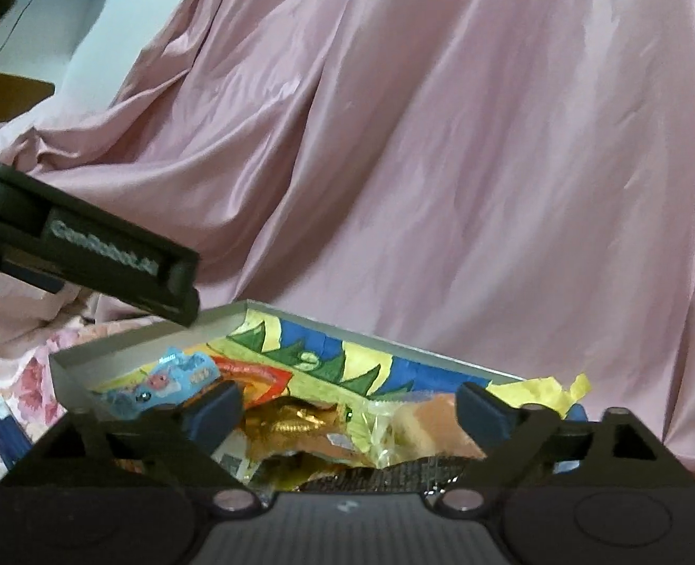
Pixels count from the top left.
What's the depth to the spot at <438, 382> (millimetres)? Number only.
350
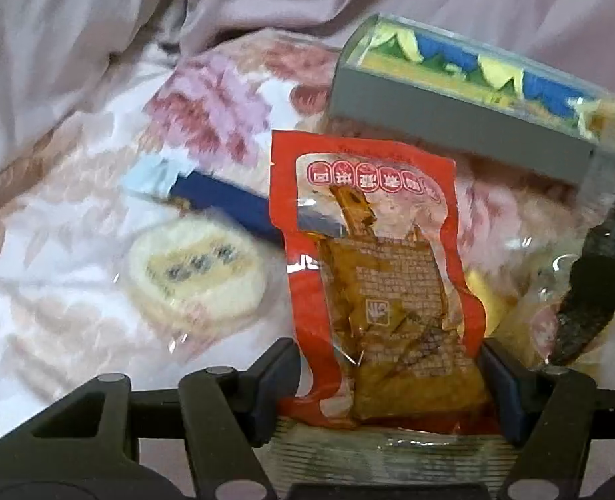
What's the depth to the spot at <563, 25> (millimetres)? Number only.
521
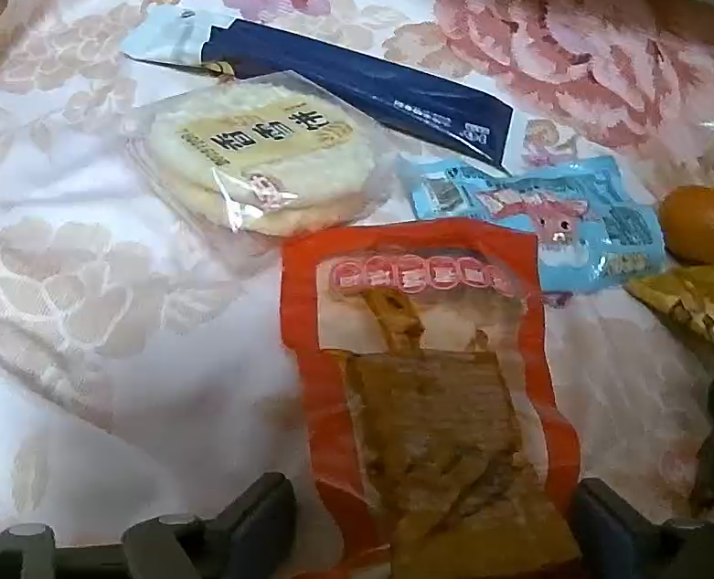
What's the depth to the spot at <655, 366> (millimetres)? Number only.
203
